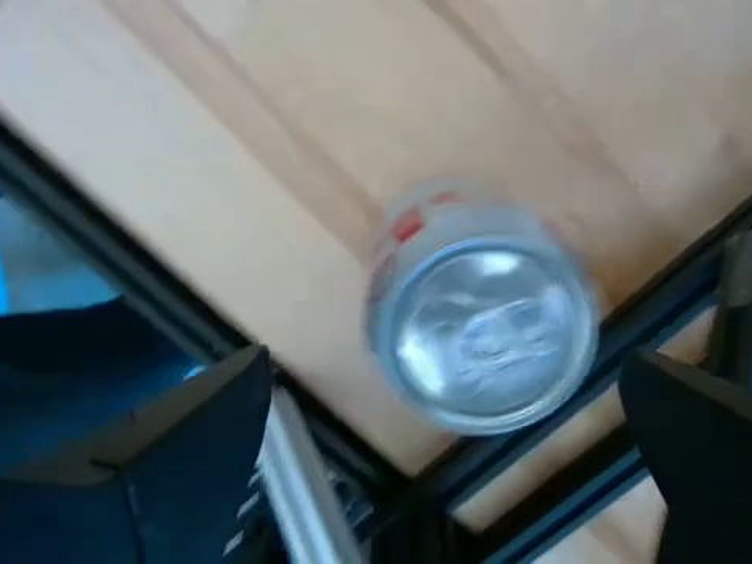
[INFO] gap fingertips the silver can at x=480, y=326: 2.4cm
